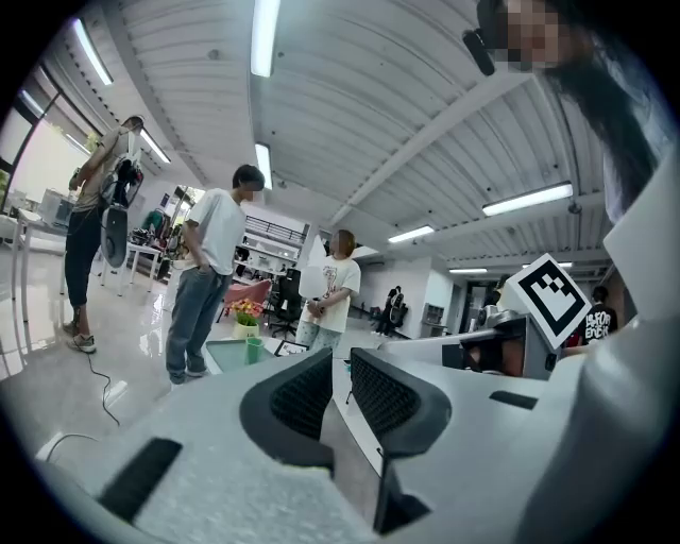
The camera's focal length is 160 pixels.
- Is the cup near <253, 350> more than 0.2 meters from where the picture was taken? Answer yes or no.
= Yes
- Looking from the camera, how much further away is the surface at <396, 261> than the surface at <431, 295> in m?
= 0.95
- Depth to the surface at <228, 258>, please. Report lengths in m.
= 0.98
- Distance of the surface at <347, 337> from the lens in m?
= 3.58
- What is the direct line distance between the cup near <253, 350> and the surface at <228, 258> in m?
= 0.78
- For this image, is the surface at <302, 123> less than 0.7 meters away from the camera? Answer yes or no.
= No
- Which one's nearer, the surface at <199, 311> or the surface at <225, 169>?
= surface at <199, 311>
